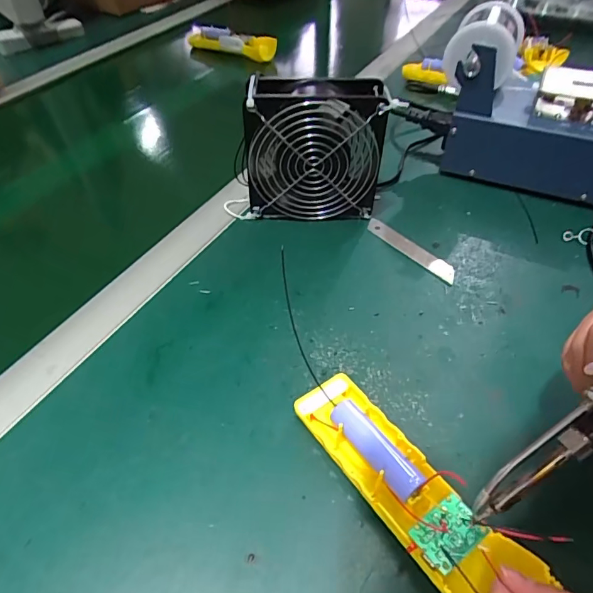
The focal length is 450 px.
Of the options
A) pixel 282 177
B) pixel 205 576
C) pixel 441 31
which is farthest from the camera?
pixel 441 31

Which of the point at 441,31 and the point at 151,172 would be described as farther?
the point at 151,172

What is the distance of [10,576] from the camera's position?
0.802ft

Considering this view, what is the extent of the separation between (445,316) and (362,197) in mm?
138

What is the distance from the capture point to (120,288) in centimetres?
38.4

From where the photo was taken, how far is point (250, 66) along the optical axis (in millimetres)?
744

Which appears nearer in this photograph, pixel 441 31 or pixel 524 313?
pixel 524 313

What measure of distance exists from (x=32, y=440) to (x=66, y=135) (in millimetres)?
754

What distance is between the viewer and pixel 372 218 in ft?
1.437

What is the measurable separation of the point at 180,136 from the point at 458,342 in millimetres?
1070

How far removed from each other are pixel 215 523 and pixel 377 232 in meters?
0.285

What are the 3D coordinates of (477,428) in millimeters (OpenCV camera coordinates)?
(121, 88, 299)

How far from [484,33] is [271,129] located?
24.1 cm

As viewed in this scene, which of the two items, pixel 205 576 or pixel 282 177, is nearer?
pixel 205 576

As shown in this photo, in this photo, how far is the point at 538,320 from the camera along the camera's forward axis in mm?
361

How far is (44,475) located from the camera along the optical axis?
28.2 cm

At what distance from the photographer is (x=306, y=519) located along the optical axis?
263mm

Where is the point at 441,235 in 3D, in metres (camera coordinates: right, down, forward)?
(0.138, -0.058, 0.426)

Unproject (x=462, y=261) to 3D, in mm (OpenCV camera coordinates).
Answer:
(149, -31, 403)

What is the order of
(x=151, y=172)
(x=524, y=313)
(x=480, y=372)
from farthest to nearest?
(x=151, y=172)
(x=524, y=313)
(x=480, y=372)

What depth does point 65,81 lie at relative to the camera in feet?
2.616

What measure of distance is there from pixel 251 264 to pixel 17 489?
0.777 ft

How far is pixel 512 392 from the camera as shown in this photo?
0.316 metres
